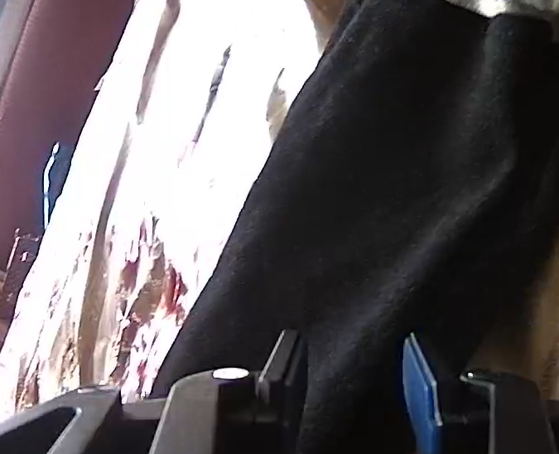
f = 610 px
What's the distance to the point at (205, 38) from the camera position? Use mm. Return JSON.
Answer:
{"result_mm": 509}
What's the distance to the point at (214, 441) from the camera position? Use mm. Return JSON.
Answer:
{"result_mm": 74}
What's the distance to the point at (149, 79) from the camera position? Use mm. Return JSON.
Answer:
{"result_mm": 679}
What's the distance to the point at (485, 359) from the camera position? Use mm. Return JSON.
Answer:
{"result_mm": 154}
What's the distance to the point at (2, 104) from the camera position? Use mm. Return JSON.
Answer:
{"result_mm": 2080}
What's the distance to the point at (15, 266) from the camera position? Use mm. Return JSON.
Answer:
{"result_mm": 2060}
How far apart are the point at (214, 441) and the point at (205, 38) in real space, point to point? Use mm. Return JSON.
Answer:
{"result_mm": 476}
